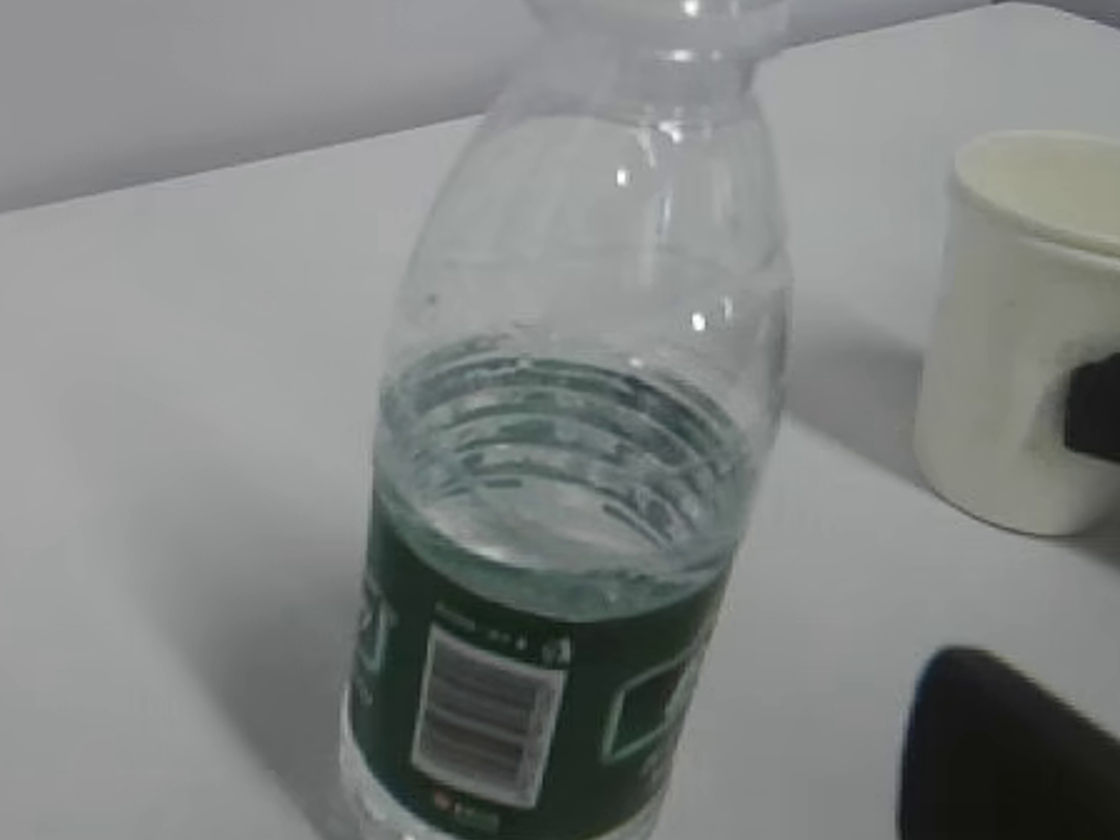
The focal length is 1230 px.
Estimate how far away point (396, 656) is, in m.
0.187
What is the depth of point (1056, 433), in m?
0.306
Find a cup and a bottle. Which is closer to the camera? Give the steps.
Cup: pixel (1076, 366), depth ≈ 29.4 cm
Bottle: pixel (581, 396), depth ≈ 16.6 cm
Comparison: 16.6 < 29.4
Closer: bottle
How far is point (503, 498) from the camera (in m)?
0.169
